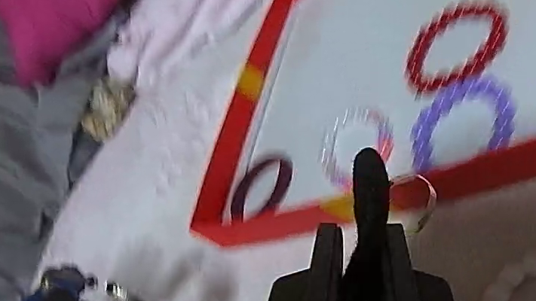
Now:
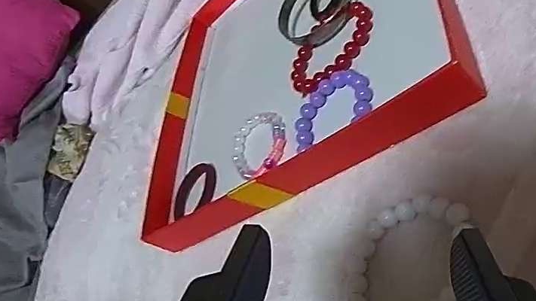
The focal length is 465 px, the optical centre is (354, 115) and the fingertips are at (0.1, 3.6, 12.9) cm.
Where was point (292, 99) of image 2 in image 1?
[404, 98]
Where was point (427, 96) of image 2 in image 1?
out of view
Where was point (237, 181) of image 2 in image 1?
[322, 183]
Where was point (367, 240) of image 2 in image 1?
[501, 284]
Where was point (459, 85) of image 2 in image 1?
out of view
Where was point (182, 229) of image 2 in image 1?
[240, 224]
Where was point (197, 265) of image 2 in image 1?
[254, 264]
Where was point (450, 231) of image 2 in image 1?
out of view
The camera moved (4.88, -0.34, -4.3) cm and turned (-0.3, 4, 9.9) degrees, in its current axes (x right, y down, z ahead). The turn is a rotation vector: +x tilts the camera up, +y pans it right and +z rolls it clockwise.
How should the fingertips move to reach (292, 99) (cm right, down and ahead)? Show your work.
Match in image 1: (404, 98)
Lens distortion: small
With the camera's turn undone = (404, 98) rotated by (0.3, -4, -9.9) degrees = (368, 90)
Disparity in x = 368 - 292 = 76 px
Pixels from centre = 368 - 354 = 14 px
Depth = (focal length · move right - pixels from centre · move ahead) / disparity = (465 · 4.88 - 14 · (-4.3)) / 76 = (2269.2 - (-60.2)) / 76 = 2329.4 / 76 = 30.7 cm
Right of the camera = (x - centre x) · depth / focal length = (292 - 354) · 30.7 / 465 = -4.1 cm
Down from the camera = (y - centre y) · depth / focal length = (99 - 115) · 30.7 / 465 = -1.1 cm
Offset = (right, down, depth) - fingertips = (-4.1, -1.1, 30.7) - (0.1, 3.6, 12.9) = (-4.2, -4.7, 17.8) cm
Between the fingers? no
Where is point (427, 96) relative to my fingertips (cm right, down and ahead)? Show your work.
Match in image 1: out of view, so can't triangulate
Depth by eye ≈ 20.2 cm
Right of the camera = (x - centre x) · depth / focal length = (427 - 354) · 20.2 / 465 = 3.2 cm
Down from the camera = (y - centre y) · depth / focal length = (96 - 115) · 20.2 / 465 = -0.8 cm
Offset = (right, down, depth) - fingertips = (3.2, -0.8, 20.2) - (0.1, 3.6, 12.9) = (3.1, -4.4, 7.3) cm
Between the fingers? no
